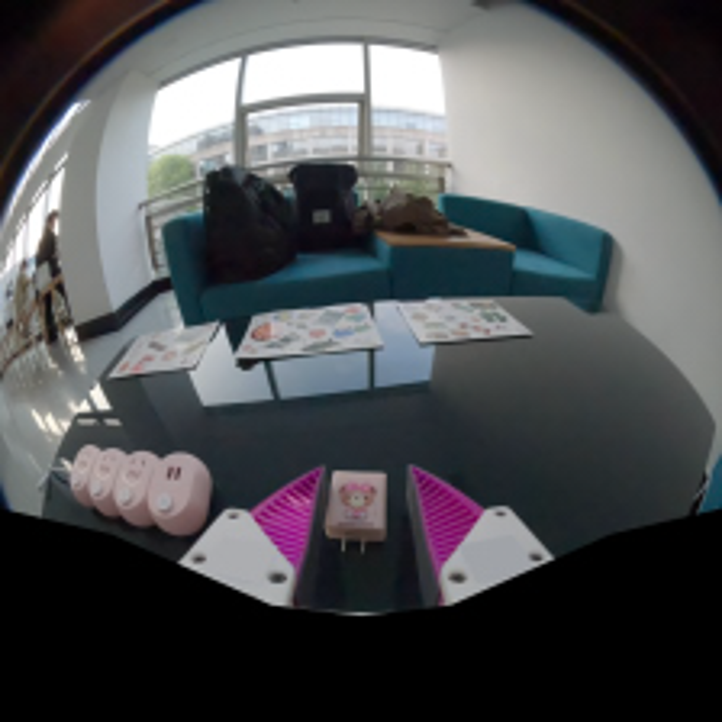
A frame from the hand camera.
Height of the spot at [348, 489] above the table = 3 cm
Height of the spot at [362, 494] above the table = 3 cm
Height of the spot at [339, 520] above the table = 3 cm
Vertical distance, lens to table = 20 cm
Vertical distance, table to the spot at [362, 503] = 3 cm
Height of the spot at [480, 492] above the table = 0 cm
